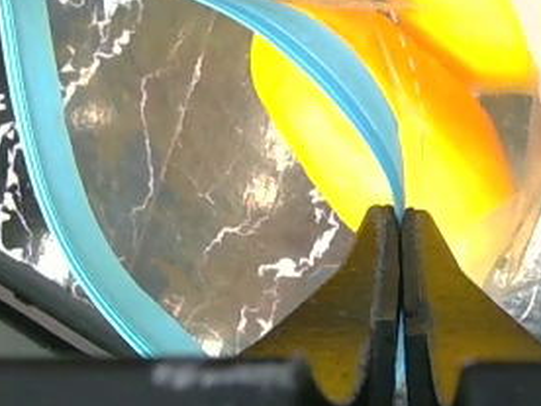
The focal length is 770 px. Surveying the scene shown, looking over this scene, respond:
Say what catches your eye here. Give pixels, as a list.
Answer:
- light-blue zipper (10, 16)

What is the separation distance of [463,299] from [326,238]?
261 millimetres

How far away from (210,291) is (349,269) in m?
0.286

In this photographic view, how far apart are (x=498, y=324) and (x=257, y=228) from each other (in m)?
0.286

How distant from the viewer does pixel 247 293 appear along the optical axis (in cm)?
38.4

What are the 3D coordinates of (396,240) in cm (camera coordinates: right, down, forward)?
(2.0, 0.6, 12.4)

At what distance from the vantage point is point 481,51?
0.229 meters

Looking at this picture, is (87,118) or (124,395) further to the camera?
(87,118)

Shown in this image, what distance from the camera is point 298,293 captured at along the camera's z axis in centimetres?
37.1

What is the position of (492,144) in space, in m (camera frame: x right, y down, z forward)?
(0.068, -0.018, 0.229)

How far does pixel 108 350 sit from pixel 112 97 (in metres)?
0.145

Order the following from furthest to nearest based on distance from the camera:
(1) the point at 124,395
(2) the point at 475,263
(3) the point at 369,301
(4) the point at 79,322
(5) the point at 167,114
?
(4) the point at 79,322 → (5) the point at 167,114 → (2) the point at 475,263 → (3) the point at 369,301 → (1) the point at 124,395

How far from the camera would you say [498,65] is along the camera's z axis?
229mm

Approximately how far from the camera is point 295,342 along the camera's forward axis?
86 millimetres

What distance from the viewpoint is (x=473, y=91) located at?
23.6 cm

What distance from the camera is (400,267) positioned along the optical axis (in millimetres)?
112

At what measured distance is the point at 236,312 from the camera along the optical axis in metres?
0.390

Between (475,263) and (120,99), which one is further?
(120,99)
